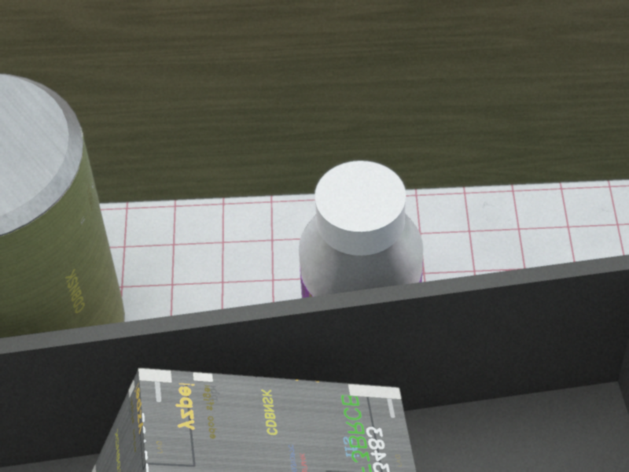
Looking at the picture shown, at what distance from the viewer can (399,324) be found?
0.48 meters

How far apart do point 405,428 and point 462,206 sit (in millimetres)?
157

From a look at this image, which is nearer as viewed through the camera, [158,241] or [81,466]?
[81,466]

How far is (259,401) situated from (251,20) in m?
0.59

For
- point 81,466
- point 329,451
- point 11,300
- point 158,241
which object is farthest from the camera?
point 158,241

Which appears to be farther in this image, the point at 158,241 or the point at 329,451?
the point at 158,241

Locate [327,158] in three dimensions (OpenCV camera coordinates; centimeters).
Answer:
(1.0, -6.0, 110.8)

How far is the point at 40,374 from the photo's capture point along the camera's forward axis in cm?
47.3

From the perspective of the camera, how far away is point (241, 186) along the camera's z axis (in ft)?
3.71

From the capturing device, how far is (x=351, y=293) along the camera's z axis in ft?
1.54

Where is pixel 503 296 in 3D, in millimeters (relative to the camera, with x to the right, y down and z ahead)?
(63, 20, 475)

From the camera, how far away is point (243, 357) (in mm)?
482

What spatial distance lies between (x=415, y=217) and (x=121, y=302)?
12.6cm

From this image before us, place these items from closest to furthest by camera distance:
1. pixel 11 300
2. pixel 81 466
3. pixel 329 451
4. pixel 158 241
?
pixel 329 451 → pixel 11 300 → pixel 81 466 → pixel 158 241

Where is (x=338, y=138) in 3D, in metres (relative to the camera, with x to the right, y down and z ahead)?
(0.018, -0.074, 1.091)

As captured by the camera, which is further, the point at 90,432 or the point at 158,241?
the point at 158,241

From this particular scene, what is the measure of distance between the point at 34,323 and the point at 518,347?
0.554 feet

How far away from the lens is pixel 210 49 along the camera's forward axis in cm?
101.1

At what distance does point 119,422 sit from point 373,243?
0.10 meters

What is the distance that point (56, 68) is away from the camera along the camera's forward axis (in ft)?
3.35

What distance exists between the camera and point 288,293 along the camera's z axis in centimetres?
56.3

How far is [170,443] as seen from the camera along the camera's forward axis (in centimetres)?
41.9

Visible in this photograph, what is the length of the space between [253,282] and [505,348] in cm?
11.5
